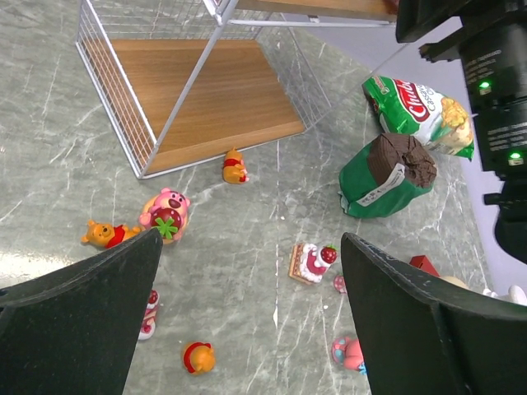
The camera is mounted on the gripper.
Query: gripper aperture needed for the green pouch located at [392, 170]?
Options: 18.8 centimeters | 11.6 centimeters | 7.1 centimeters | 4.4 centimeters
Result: 11.6 centimeters
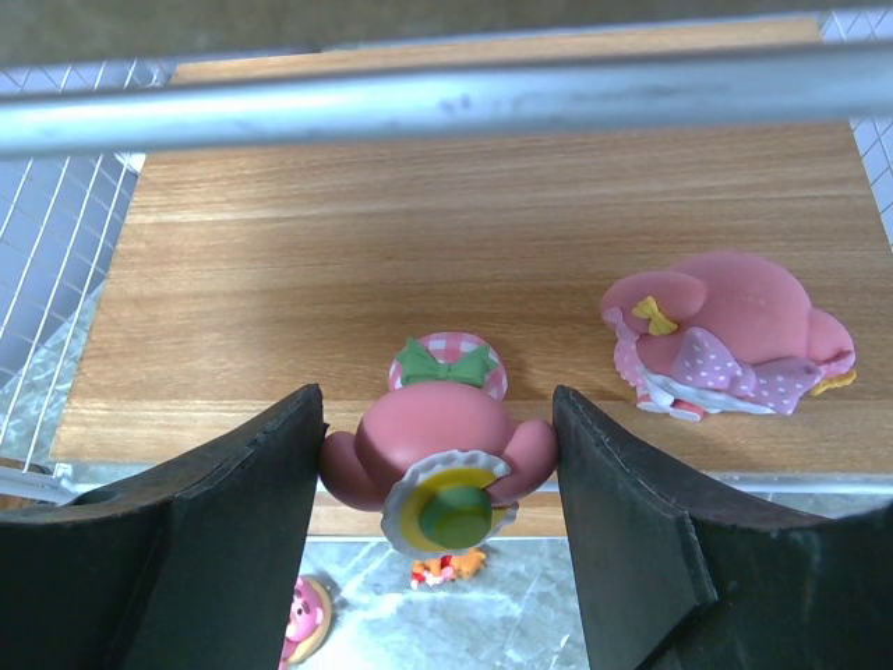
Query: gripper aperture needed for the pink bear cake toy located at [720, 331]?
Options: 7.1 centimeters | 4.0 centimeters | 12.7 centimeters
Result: 4.0 centimeters
